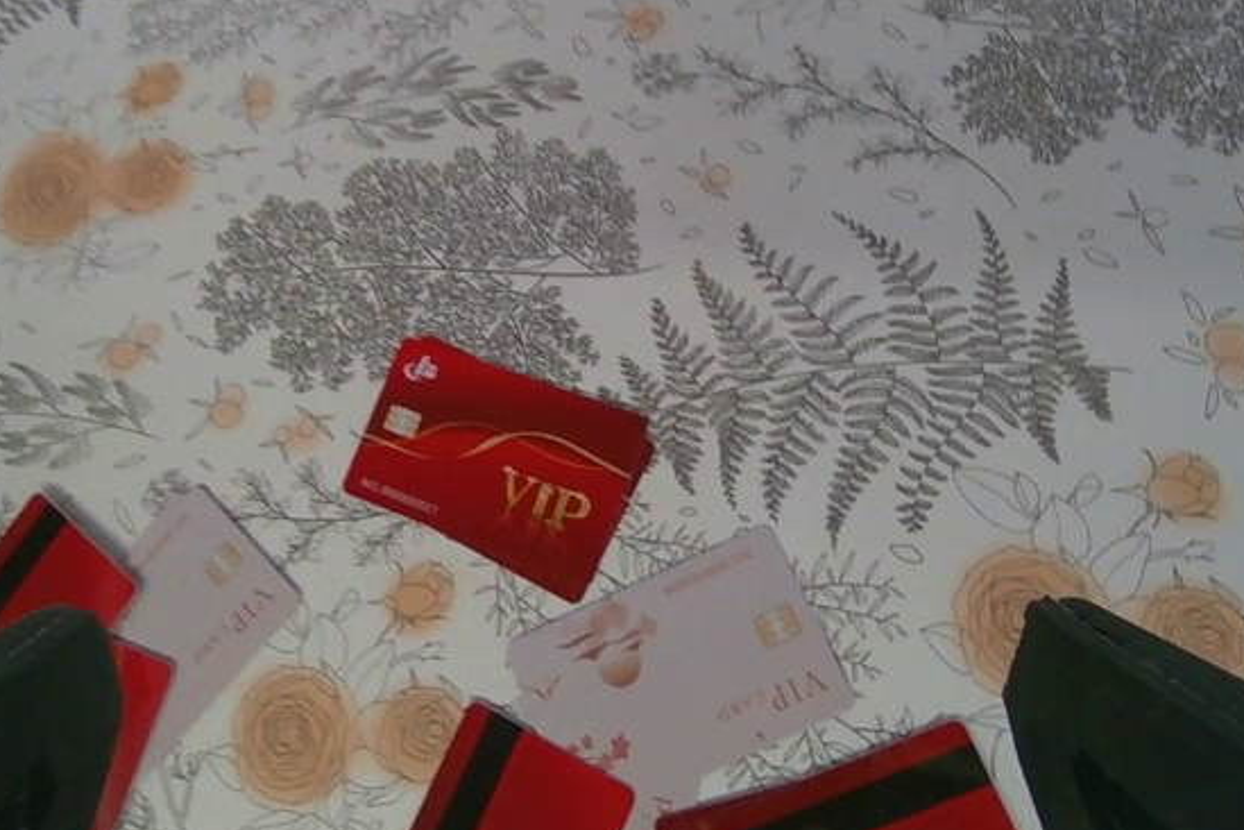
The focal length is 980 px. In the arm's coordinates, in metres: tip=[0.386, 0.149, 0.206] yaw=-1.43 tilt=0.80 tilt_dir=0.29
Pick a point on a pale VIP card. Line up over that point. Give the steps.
Pale VIP card: pixel (678, 674)
Where the gripper would land: (691, 659)
Gap right in the image ≈ -0.004 m
Gap up in the image ≈ -0.005 m
Image right, in the arm's axes = (cos(yaw), sin(yaw)) = (cos(-1.43), sin(-1.43)) = (0.140, -0.990)
Image up, in the arm's axes = (-sin(yaw), cos(yaw)) = (0.990, 0.140)
Move = gap right · image right + gap up · image up = -0.004 · (0.140, -0.990) + (-0.005) · (0.990, 0.140) = (-0.006, 0.003) m
Target = tip + move = (0.386, 0.149) + (-0.006, 0.003) = (0.380, 0.152) m
Distance to move = √((-0.006)² + 0.003²) = 0.007 m
Lined up already (within 0.02 m)? 0.007 < 0.02, so yes
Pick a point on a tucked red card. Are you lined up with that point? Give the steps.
Tucked red card: pixel (497, 454)
Where the gripper would land: (691, 659)
Gap right in the image ≈ -0.057 m
Gap up in the image ≈ 0.060 m
Image right, in the arm's axes = (cos(yaw), sin(yaw)) = (cos(-1.43), sin(-1.43)) = (0.140, -0.990)
Image up, in the arm's axes = (-sin(yaw), cos(yaw)) = (0.990, 0.140)
Move = gap right · image right + gap up · image up = -0.057 · (0.140, -0.990) + 0.060 · (0.990, 0.140) = (0.051, 0.065) m
Target = tip + move = (0.386, 0.149) + (0.051, 0.065) = (0.437, 0.214) m
Distance to move = √(0.051² + 0.065²) = 0.083 m
Lined up (within 0.02 m)? 0.083 ≥ 0.02, so no
